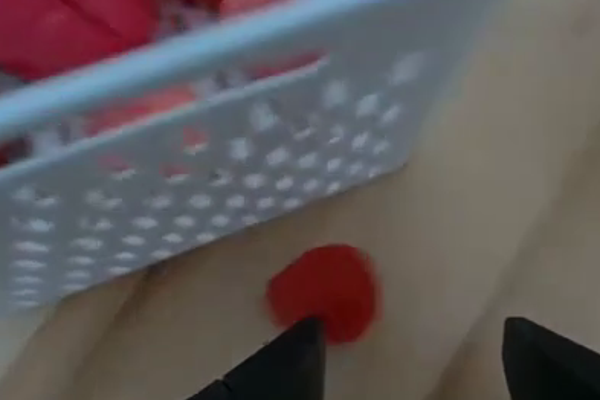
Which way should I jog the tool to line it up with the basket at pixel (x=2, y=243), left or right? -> left
